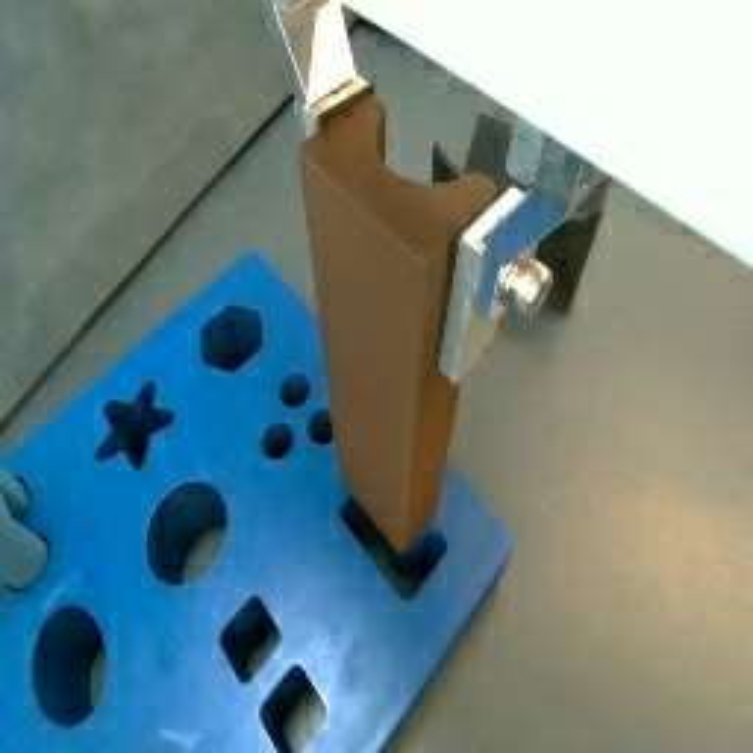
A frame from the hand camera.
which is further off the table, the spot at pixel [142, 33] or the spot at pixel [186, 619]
the spot at pixel [142, 33]
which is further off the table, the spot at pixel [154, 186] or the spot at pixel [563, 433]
the spot at pixel [154, 186]
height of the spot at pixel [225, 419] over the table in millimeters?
roughly 49 mm
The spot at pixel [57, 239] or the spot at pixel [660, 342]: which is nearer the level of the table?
the spot at pixel [660, 342]
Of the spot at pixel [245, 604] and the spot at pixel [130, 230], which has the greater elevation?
the spot at pixel [245, 604]
